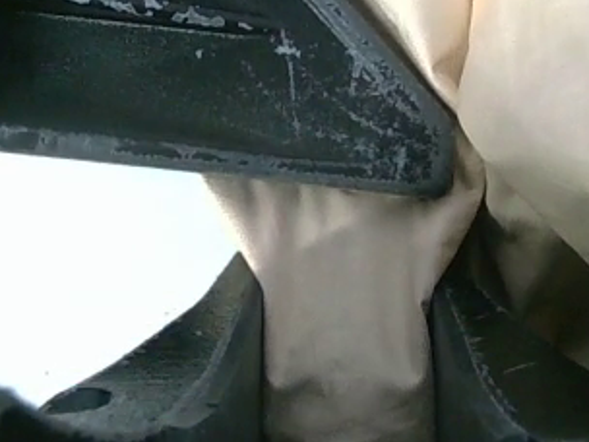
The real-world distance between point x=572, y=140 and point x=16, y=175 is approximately 22.2 centimetres.
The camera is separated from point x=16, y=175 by 27.5 centimetres.
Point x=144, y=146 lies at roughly 12.3 centimetres from the camera.
